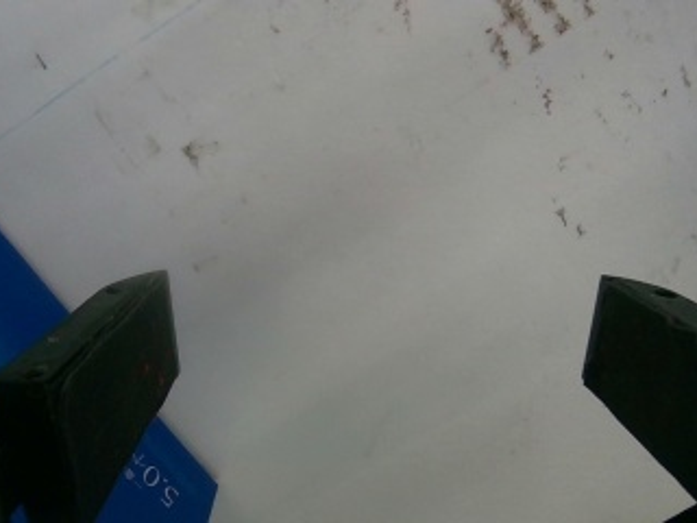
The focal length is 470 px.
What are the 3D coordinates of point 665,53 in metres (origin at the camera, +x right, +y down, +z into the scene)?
(0.126, -0.083, 0.192)

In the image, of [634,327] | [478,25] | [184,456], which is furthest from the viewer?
[184,456]

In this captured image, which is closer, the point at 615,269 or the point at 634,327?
the point at 634,327

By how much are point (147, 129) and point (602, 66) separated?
0.592 feet

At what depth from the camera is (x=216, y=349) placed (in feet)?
0.658

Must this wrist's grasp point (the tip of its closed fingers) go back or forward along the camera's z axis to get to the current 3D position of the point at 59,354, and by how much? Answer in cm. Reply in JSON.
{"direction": "back", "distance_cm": 5.0}

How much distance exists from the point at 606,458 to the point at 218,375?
0.191 m

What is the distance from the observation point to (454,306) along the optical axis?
0.683 ft

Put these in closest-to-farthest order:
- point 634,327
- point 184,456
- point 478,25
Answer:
point 634,327
point 478,25
point 184,456

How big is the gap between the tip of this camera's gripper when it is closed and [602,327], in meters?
0.049

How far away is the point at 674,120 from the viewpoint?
0.653ft

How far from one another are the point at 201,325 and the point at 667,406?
0.543 ft

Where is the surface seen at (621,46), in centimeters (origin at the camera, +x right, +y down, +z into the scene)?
(10.8, -8.5, 19.0)

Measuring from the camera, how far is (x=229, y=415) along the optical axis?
20.8 centimetres

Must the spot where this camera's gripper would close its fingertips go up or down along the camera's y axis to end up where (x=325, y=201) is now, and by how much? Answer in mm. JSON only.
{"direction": "up", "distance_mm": 32}

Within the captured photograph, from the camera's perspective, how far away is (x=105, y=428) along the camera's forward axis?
7.0cm

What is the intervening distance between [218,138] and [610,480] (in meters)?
0.245

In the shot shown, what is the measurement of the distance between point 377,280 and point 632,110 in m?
0.125

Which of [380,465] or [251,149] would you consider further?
[380,465]

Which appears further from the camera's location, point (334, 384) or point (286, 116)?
point (334, 384)

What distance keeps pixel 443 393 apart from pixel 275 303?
0.087m

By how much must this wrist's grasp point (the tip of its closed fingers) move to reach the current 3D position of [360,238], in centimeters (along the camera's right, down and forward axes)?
(-0.1, -1.7, 8.3)

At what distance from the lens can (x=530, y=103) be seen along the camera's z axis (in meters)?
0.191

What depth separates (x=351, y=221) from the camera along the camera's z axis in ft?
0.639

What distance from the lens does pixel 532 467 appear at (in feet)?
0.757

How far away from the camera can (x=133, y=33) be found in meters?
0.170

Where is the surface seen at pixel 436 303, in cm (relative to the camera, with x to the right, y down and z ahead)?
(3.8, 1.8, 20.7)
